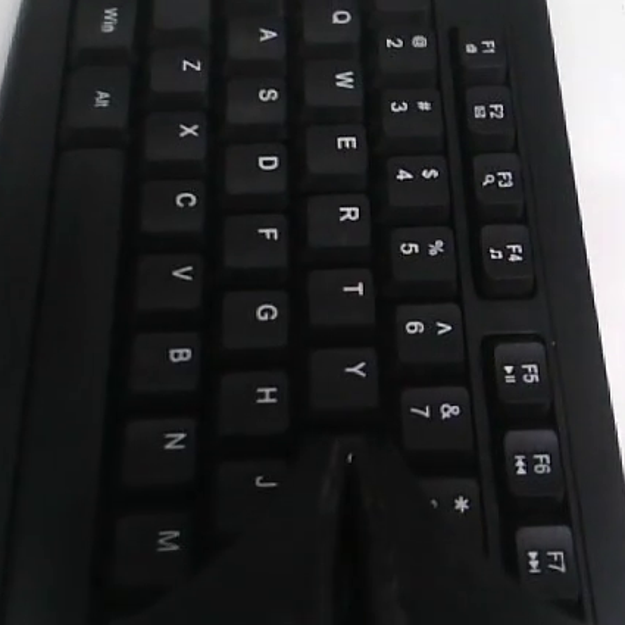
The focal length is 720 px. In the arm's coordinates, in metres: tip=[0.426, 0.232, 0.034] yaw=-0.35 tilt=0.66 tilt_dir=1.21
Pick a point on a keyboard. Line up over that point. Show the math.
Keyboard: at (268, 237)
Where the gripper would land: (342, 530)
Offset right in the picture ~ -0.017 m
Offset up in the picture ~ 0.064 m
Picture right, in the arm's axes = (cos(yaw), sin(yaw)) = (cos(-0.35), sin(-0.35)) = (0.939, -0.343)
Picture up, in the arm's axes = (-sin(yaw), cos(yaw)) = (0.343, 0.939)
Move = offset right * picture right + offset up * picture up = -0.017 * (0.939, -0.343) + 0.064 * (0.343, 0.939) = (0.006, 0.066) m
New position = tip + move = (0.426, 0.232) + (0.006, 0.066) = (0.432, 0.298) m
Length of the move = sqrt(0.006**2 + 0.066**2) = 0.066 m
Already lined up (within 0.02 m)? 0.066 >= 0.02, so no
